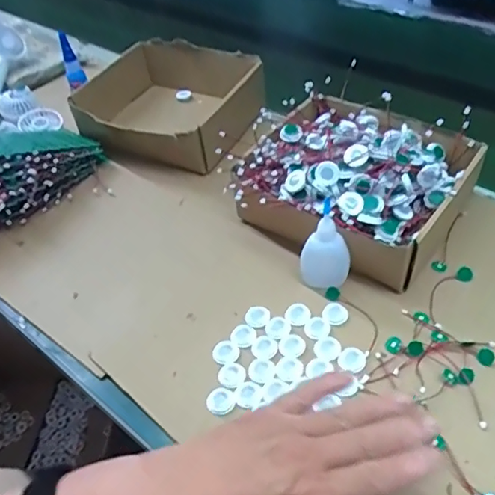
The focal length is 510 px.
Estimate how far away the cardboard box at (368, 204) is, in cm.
54.6
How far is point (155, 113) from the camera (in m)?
0.67
